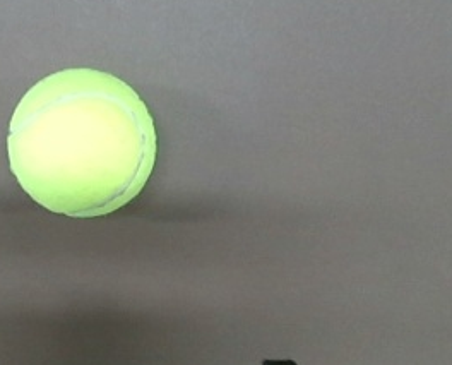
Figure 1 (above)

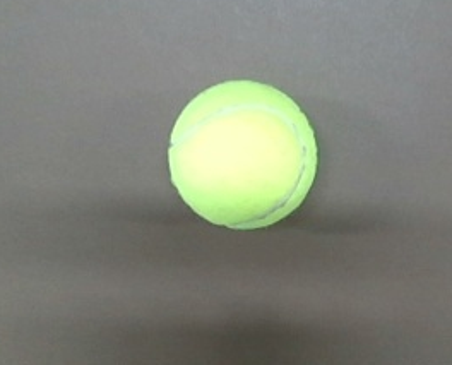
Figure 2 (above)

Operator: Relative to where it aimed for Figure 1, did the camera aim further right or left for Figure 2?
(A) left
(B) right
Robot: A
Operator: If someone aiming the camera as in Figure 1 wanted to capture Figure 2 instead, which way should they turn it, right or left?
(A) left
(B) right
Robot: A
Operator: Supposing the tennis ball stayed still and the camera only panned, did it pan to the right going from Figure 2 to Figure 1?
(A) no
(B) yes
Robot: B
